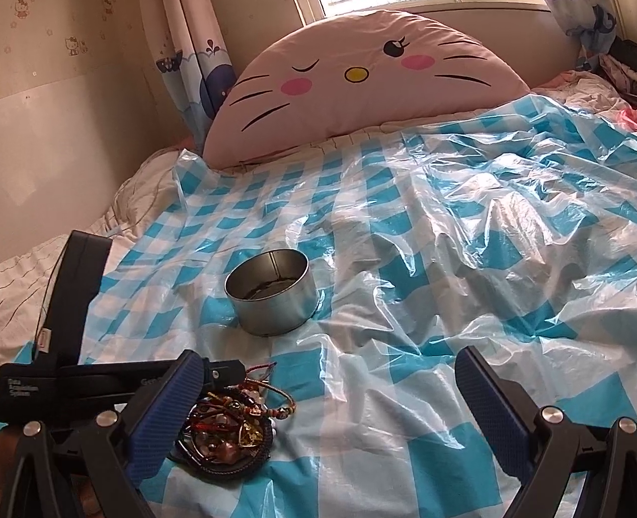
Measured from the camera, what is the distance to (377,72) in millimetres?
811

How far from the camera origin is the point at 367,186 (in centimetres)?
57.9

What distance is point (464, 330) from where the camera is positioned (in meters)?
0.24

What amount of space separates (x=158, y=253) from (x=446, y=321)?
1.889ft

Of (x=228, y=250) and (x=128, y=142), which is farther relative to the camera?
(x=128, y=142)

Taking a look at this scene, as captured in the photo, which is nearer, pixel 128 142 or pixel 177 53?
pixel 177 53

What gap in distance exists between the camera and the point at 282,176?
847 mm

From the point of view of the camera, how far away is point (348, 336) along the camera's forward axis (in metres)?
0.28

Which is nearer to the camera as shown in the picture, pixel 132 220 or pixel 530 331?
pixel 530 331

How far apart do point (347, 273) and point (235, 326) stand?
14.4 cm

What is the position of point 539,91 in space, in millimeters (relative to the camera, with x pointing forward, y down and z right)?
(750, -588, 756)

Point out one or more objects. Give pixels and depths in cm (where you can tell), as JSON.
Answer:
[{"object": "half-round pink cat-face cushion", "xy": [368, 95], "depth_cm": 84.5}, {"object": "wide bed", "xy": [0, 311]}]

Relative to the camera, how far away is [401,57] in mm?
784

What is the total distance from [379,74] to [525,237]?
0.76 meters

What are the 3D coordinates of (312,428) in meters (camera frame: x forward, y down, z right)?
(0.193, 0.118, -0.005)

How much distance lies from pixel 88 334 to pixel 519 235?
1.933 feet

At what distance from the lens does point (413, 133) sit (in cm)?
75.9

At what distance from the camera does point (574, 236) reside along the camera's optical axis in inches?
9.18
